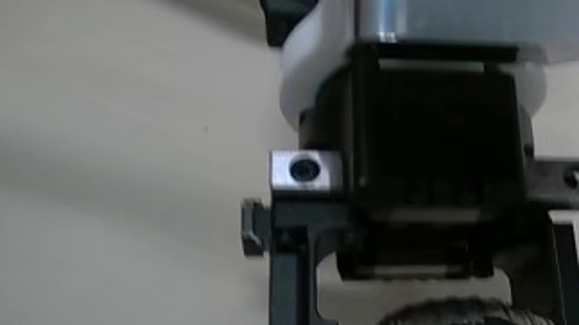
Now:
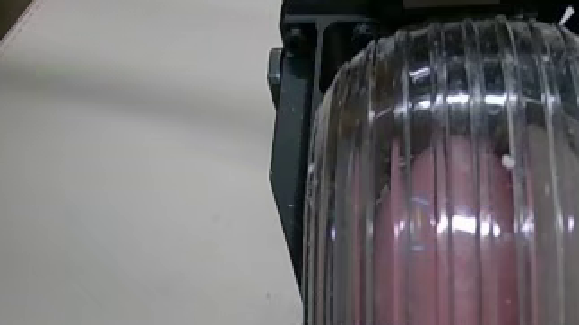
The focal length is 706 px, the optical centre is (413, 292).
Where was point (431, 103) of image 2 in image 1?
moved
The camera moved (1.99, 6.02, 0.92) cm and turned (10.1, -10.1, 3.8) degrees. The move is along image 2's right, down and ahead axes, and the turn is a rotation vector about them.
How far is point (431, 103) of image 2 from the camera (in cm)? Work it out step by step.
Same point in image 1: it moved, so can't triangulate
Estimated depth ≈ 8.3 cm
